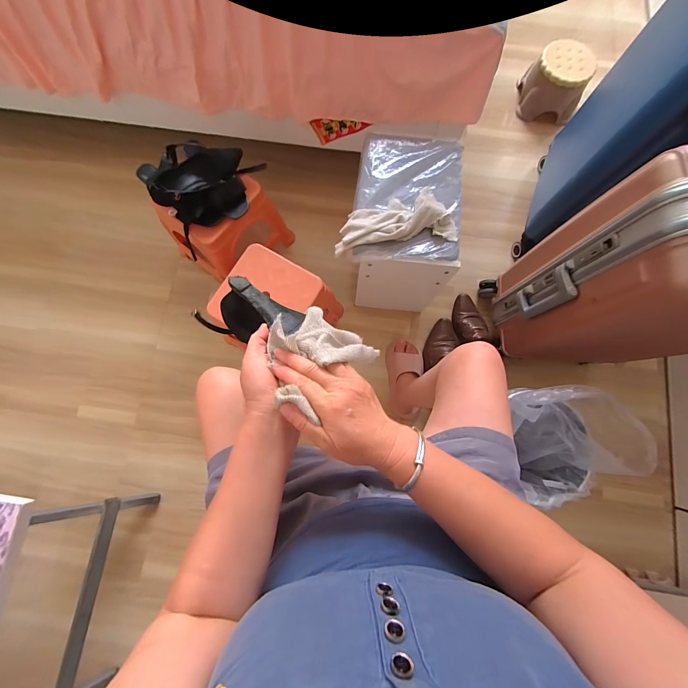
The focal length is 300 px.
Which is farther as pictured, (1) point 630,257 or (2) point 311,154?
(2) point 311,154

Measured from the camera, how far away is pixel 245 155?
1.04m

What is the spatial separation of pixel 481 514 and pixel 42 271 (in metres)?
1.51

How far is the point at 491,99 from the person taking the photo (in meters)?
1.35

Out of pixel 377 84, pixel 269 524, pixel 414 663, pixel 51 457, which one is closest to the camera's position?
pixel 414 663

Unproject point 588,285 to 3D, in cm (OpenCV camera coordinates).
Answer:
(46.4, -11.0, 57.6)

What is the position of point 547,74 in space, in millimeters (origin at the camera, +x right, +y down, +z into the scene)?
(737, -975, 1100)

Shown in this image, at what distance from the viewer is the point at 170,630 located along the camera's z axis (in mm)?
222

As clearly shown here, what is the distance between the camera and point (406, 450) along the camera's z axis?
27.9cm

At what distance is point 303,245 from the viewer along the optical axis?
1.19 metres

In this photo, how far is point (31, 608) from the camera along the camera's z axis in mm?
993

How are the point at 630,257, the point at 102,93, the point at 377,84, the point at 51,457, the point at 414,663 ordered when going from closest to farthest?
the point at 414,663, the point at 630,257, the point at 377,84, the point at 102,93, the point at 51,457

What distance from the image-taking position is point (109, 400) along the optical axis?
95.9cm

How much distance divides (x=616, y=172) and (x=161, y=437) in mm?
1429

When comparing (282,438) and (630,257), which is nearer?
(282,438)

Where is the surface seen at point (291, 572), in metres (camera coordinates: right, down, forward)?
(-0.051, 0.221, 0.294)

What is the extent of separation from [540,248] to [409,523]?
74.4cm

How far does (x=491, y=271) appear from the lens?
104.3cm

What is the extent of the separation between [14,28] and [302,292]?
98.2cm

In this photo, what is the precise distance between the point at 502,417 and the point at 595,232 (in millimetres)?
407

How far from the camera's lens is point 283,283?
74.8 cm

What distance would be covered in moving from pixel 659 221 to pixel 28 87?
1565mm

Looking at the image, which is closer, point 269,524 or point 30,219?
point 269,524
